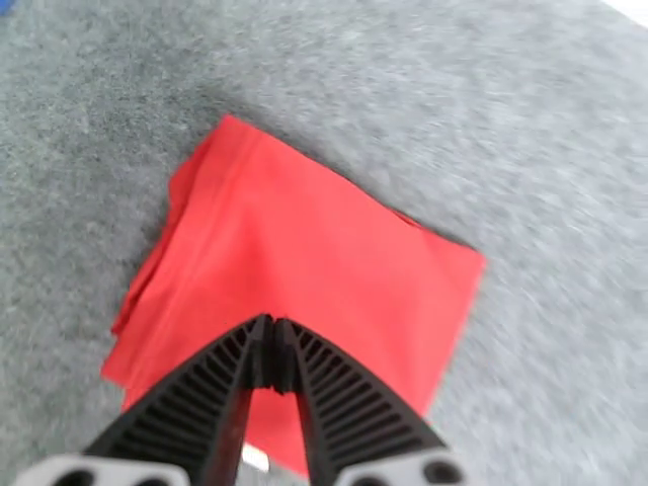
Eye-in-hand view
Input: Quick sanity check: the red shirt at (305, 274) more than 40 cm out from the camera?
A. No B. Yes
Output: A.
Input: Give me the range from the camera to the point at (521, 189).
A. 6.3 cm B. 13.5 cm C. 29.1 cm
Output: C.
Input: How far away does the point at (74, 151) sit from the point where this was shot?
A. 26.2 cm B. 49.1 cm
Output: A.
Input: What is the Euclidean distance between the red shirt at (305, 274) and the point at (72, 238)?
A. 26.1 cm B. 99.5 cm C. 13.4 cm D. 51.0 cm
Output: C.
